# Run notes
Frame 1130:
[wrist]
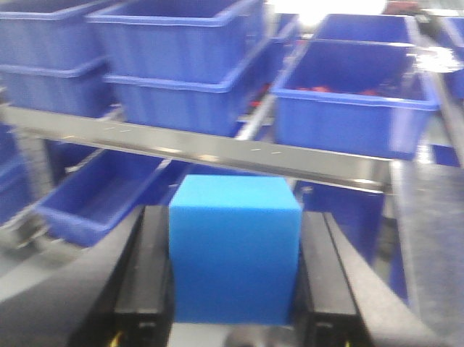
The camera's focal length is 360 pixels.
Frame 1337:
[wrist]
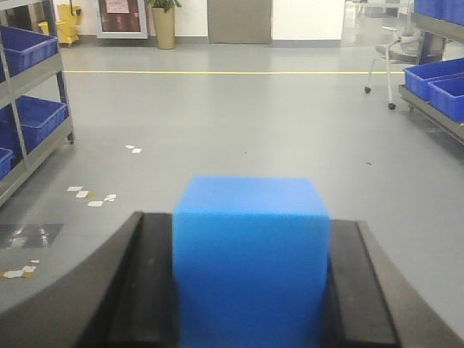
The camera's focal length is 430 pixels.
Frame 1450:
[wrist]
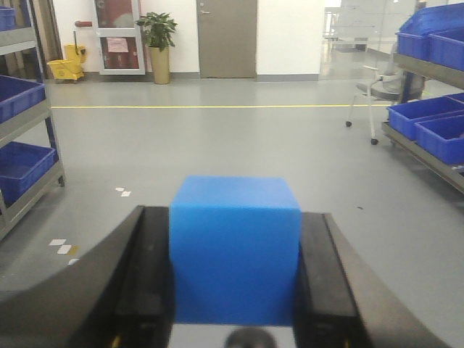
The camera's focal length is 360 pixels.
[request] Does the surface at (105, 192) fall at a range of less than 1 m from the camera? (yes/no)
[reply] no
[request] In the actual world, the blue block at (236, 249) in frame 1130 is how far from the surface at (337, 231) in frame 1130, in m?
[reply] 0.032 m
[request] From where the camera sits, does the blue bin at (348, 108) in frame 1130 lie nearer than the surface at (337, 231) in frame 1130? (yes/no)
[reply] no
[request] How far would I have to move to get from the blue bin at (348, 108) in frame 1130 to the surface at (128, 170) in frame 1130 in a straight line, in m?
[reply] 1.258 m
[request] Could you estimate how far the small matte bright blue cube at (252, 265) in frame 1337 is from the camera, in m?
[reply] 0.103 m
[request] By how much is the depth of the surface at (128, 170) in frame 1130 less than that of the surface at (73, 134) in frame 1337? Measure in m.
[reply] 0.914 m
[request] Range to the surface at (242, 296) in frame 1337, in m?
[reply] 0.102 m
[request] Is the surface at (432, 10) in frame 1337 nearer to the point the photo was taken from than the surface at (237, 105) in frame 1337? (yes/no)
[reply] yes
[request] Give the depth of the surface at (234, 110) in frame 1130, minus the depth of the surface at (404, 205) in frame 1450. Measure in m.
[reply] -1.015 m
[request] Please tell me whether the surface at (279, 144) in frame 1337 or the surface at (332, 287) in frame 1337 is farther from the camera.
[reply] the surface at (279, 144) in frame 1337
